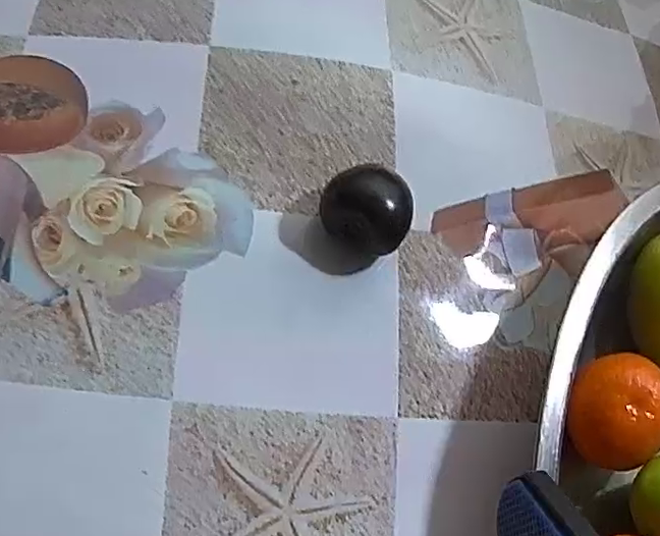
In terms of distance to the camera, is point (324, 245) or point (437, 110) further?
point (437, 110)

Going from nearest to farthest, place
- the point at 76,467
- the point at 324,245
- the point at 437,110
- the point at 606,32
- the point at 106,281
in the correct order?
the point at 76,467 < the point at 106,281 < the point at 324,245 < the point at 437,110 < the point at 606,32

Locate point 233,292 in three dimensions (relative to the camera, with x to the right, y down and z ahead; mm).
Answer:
(-29, 7, 185)

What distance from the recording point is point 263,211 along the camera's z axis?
0.196m

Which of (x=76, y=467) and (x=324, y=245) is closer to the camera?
(x=76, y=467)

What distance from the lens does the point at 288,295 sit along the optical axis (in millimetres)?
189

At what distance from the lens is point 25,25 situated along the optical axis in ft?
0.653

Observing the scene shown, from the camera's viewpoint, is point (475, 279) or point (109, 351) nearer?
point (109, 351)

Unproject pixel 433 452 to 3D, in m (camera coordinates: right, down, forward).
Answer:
(0.033, 0.056, 0.184)

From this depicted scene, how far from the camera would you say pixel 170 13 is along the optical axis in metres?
0.213

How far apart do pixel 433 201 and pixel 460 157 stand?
0.023m

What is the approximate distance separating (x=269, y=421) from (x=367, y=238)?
2.38 inches

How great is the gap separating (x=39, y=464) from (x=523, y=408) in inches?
5.92

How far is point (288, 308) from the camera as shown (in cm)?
18.8

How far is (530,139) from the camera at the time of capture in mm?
233

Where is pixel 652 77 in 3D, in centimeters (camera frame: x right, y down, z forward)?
(16.2, -9.3, 27.0)

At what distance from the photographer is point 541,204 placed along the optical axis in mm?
224

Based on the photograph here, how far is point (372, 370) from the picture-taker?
0.188 metres

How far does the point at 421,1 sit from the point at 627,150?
10.8cm

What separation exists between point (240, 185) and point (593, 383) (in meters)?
0.128

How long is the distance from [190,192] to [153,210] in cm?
1.4

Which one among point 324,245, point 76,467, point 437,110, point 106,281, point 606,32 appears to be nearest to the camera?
point 76,467

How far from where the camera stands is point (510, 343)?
0.664ft
